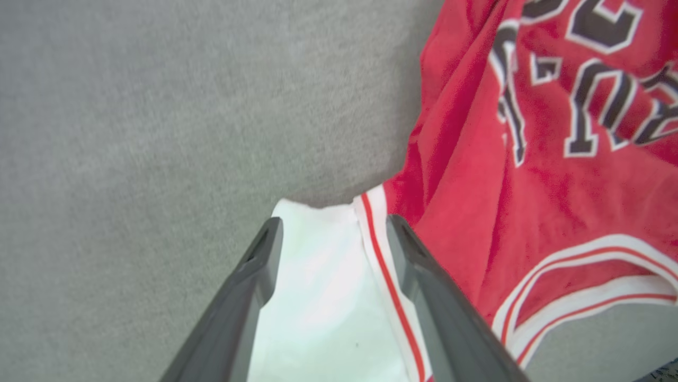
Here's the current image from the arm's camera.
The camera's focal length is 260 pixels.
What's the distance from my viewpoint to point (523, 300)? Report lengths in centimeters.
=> ~16.4cm
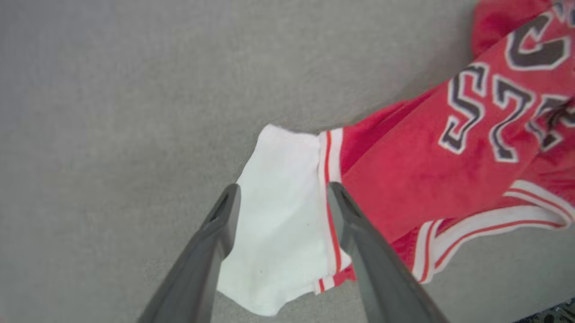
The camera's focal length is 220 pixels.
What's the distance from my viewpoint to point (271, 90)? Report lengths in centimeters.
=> ~18.6cm
